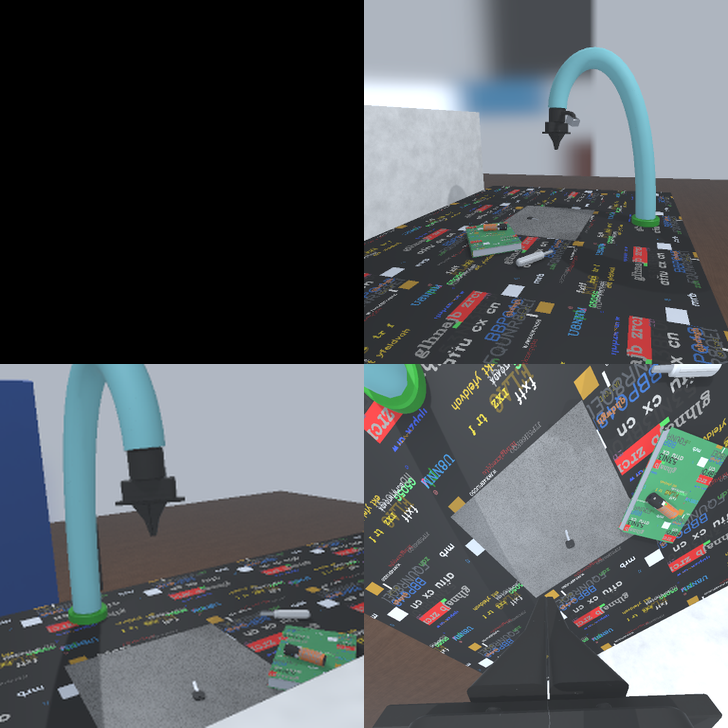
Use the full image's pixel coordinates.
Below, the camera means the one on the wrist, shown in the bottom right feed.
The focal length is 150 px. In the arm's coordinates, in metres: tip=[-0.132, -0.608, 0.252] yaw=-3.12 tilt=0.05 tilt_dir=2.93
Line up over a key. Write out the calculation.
Key: at (569, 541)
Going straight down, the gripper lands at: (537, 515)
Offset right in the image ≈ 0.071 m
Offset up in the image ≈ -0.064 m
Image right, in the arm's axes = (cos(yaw), sin(yaw)) = (cos(-3.12), sin(-3.12)) = (-1.000, -0.022)
Image up, in the arm's axes = (-sin(yaw), cos(yaw)) = (0.022, -1.000)
Move = offset right × image right + offset up × image up = 0.071 × (-1.000, -0.022) + (-0.064) × (0.022, -1.000) = (-0.072, 0.062) m
Target = tip + move = (-0.132, -0.608) + (-0.072, 0.062) = (-0.204, -0.546) m
Distance to move = √((-0.072)² + 0.062²) = 0.095 m
Lined up before the move (within 0.02 m)? 0.095 ≥ 0.02, so no
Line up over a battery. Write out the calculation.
Battery: at (662, 505)
Going straight down, the gripper lands at: (537, 515)
Offset right in the image ≈ 0.244 m
Offset up in the image ≈ 0.020 m
Image right, in the arm's axes = (cos(yaw), sin(yaw)) = (cos(-3.12), sin(-3.12)) = (-1.000, -0.022)
Image up, in the arm's axes = (-sin(yaw), cos(yaw)) = (0.022, -1.000)
Move = offset right × image right + offset up × image up = 0.244 × (-1.000, -0.022) + 0.020 × (0.022, -1.000) = (-0.244, -0.025) m
Target = tip + move = (-0.132, -0.608) + (-0.244, -0.025) = (-0.376, -0.633) m
Distance to move = √((-0.244)² + (-0.025)²) = 0.245 m
Lined up before the move (within 0.02 m)? 0.245 ≥ 0.02, so no
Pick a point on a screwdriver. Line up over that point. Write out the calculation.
Screwdriver: at (687, 370)
Going straight down, the gripper lands at: (537, 515)
Offset right in the image ≈ 0.243 m
Offset up in the image ≈ 0.224 m
Image right, in the arm's axes = (cos(yaw), sin(yaw)) = (cos(-3.12), sin(-3.12)) = (-1.000, -0.022)
Image up, in the arm's axes = (-sin(yaw), cos(yaw)) = (0.022, -1.000)
Move = offset right × image right + offset up × image up = 0.243 × (-1.000, -0.022) + 0.224 × (0.022, -1.000) = (-0.238, -0.229) m
Target = tip + move = (-0.132, -0.608) + (-0.238, -0.229) = (-0.370, -0.837) m
Distance to move = √((-0.238)² + (-0.229)²) = 0.330 m
Lined up before the move (within 0.02 m)? 0.330 ≥ 0.02, so no
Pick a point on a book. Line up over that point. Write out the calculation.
Book: at (675, 481)
Going straight down, the gripper lands at: (537, 515)
Offset right in the image ≈ 0.274 m
Offset up in the image ≈ 0.063 m
Image right, in the arm's axes = (cos(yaw), sin(yaw)) = (cos(-3.12), sin(-3.12)) = (-1.000, -0.022)
Image up, in the arm's axes = (-sin(yaw), cos(yaw)) = (0.022, -1.000)
Move = offset right × image right + offset up × image up = 0.274 × (-1.000, -0.022) + 0.063 × (0.022, -1.000) = (-0.273, -0.069) m
Target = tip + move = (-0.132, -0.608) + (-0.273, -0.069) = (-0.405, -0.677) m
Distance to move = √((-0.273)² + (-0.069)²) = 0.282 m
Lined up before the move (within 0.02 m)? 0.282 ≥ 0.02, so no
